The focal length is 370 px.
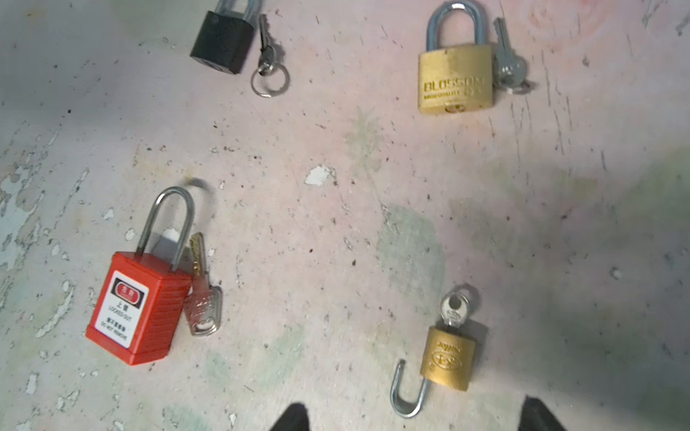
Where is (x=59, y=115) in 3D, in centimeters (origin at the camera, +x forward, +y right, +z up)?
(30.2, -19.6, 6.7)

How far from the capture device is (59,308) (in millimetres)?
272

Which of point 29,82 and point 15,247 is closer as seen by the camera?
point 15,247

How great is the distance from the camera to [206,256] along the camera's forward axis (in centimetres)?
22.6

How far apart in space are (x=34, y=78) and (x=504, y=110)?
0.34 metres

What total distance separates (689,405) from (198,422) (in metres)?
0.23

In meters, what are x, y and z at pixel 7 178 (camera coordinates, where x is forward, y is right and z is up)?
(0.316, -0.237, 0.026)

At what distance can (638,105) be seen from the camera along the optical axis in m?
0.14

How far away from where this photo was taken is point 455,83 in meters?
0.17

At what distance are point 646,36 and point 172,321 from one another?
0.27 meters

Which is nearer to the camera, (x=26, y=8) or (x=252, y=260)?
(x=252, y=260)

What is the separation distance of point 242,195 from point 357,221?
0.237 ft

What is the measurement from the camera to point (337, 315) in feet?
0.61

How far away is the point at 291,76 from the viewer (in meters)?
0.22

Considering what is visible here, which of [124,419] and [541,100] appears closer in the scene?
[541,100]

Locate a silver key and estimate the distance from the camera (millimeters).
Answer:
(456,307), 159 millimeters

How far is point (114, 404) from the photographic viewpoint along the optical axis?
0.24 m

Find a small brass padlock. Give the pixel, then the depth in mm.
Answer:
[449, 357], 151 mm

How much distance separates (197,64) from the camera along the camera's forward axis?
0.825 ft
